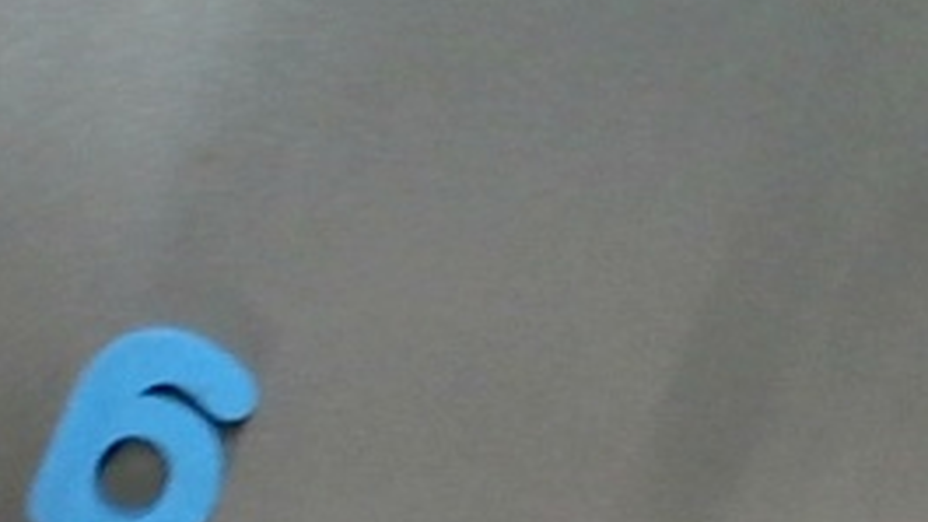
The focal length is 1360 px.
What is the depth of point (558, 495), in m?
0.196
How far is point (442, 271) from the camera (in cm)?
19.0
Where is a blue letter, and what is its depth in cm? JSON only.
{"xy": [166, 390], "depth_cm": 18.6}
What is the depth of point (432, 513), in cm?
19.5
